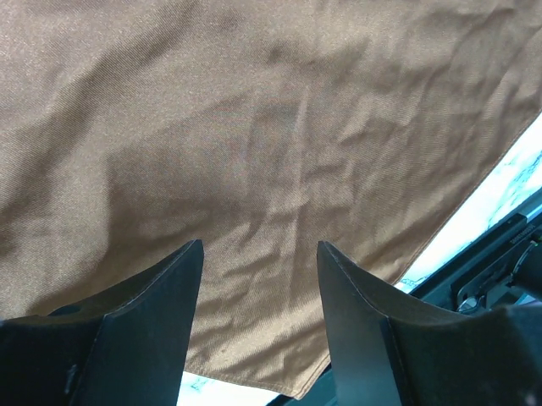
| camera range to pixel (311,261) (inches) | 8.5 |
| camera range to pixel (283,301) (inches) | 8.6 |
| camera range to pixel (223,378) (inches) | 8.7 |
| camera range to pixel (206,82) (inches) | 5.5 |
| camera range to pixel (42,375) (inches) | 2.0 |
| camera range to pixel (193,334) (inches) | 7.6 |
